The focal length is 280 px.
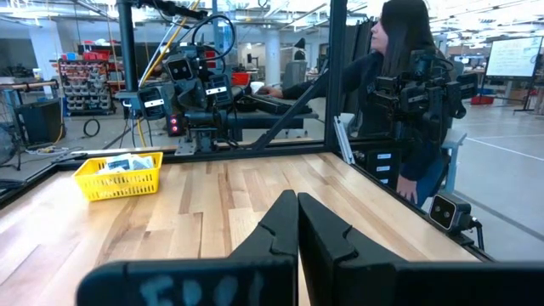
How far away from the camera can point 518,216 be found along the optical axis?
162.4 centimetres

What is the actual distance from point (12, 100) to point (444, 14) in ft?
15.707

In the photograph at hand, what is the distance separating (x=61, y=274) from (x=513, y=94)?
4.041 m

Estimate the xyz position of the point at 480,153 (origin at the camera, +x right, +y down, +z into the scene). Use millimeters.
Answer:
(1850, -17, 2444)

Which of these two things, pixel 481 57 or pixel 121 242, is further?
pixel 481 57

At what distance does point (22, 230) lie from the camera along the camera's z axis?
355 millimetres

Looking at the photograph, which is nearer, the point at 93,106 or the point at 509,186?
the point at 509,186

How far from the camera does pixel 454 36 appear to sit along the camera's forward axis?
311.3cm

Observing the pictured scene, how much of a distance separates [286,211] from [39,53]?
4.280 meters

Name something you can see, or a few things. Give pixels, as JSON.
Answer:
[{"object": "bin", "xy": [127, 163]}, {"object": "person", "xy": [391, 53]}]

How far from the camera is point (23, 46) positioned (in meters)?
3.124

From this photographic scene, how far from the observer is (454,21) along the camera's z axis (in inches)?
119.95

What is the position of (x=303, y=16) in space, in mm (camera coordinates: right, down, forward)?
(290, -1409, 2781)

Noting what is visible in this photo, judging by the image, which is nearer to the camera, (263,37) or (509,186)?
(509,186)

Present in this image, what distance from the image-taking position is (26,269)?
0.295 metres

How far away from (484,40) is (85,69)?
4591mm

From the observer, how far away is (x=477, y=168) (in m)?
2.188

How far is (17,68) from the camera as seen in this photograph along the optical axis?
3.162 metres
